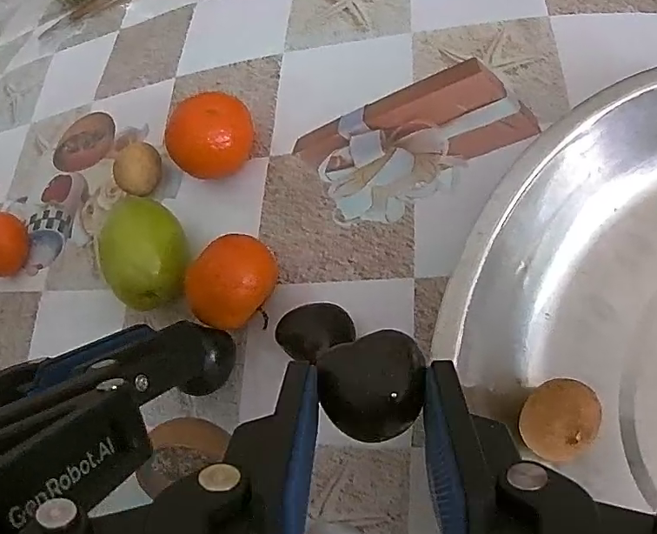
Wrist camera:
Which object lies further away from the lens, the surface at (85,236) or the surface at (119,227)?
=> The surface at (85,236) is further.
What's the as-the-crow-flies distance from the surface at (371,51) to the surface at (587,458)?
=> That's roughly 19.8cm.
Which is nearest the camera out of the surface at (498,276) and the surface at (371,51)?
=> The surface at (498,276).
Can you measure the surface at (85,236) to the surface at (200,144)?
=> It comes to 9.5cm.
